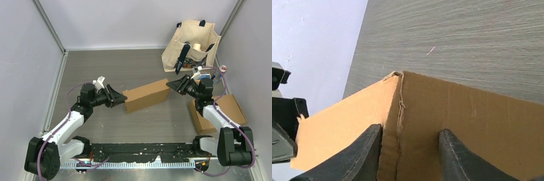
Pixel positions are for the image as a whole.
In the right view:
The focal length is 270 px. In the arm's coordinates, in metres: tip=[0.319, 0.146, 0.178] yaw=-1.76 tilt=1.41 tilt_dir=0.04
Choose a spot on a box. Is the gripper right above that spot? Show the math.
Box: at (489, 134)
Where the gripper would land: (410, 131)
Error right in the picture ≈ 0.009 m
Error up in the picture ≈ 0.006 m
Picture right, in the arm's axes = (cos(yaw), sin(yaw)) = (cos(-1.76), sin(-1.76)) = (-0.188, -0.982)
Picture up, in the arm's axes = (-sin(yaw), cos(yaw)) = (0.982, -0.188)
Move = error right × picture right + error up × picture up = 0.009 × (-0.188, -0.982) + 0.006 × (0.982, -0.188) = (0.004, -0.010) m
New position = tip + move = (0.319, 0.146) + (0.004, -0.010) = (0.323, 0.136) m
Length of the move = √(0.004² + (-0.010)²) = 0.011 m
Lined up (within 0.02 m)? 0.011 < 0.02, so yes
